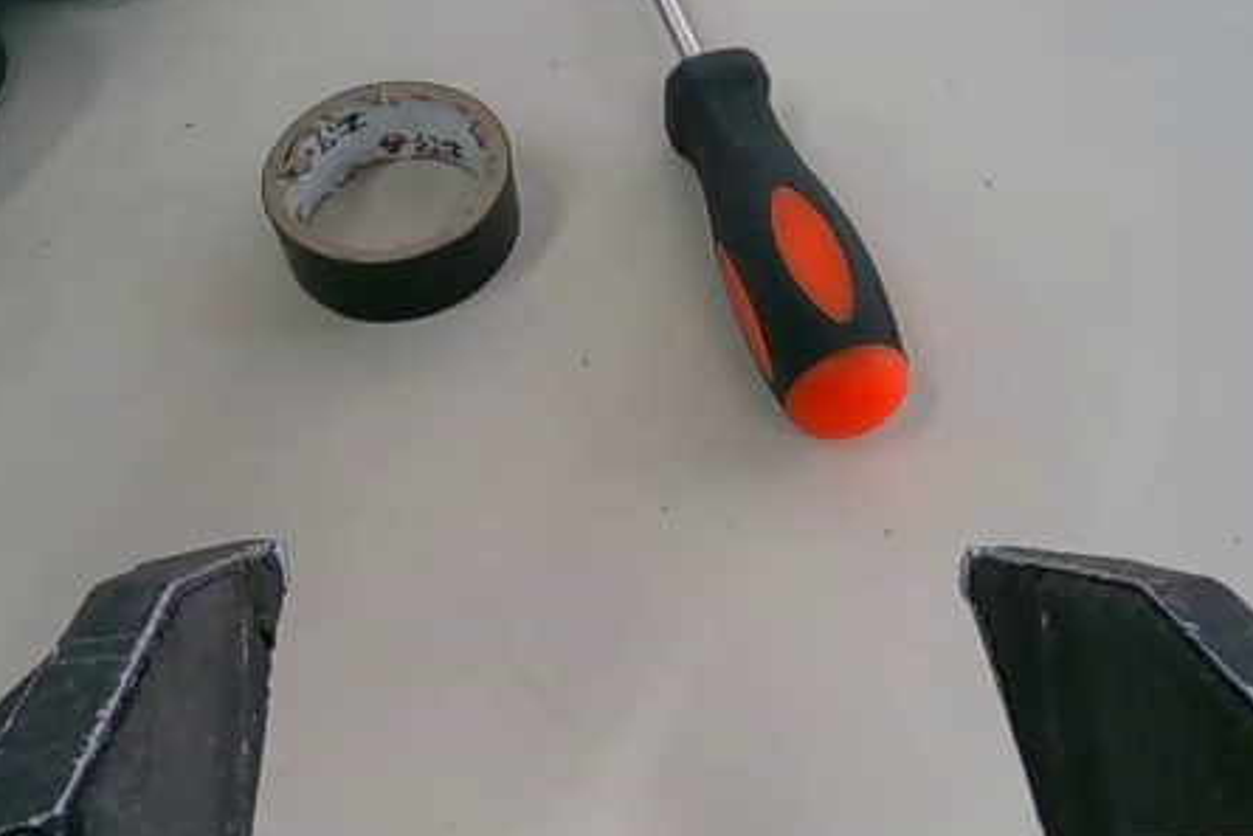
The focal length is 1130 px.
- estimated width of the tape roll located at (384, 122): 5.0 cm
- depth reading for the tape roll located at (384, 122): 24.1 cm
